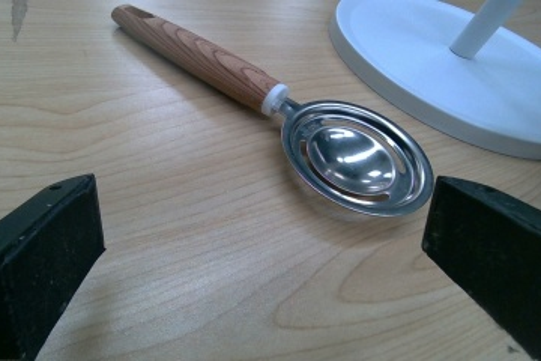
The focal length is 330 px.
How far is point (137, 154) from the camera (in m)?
0.14
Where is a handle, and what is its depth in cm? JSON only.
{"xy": [208, 60], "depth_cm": 17.1}
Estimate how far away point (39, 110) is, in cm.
15.0
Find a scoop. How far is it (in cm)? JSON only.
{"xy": [358, 158], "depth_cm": 15.3}
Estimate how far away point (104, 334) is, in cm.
9.8
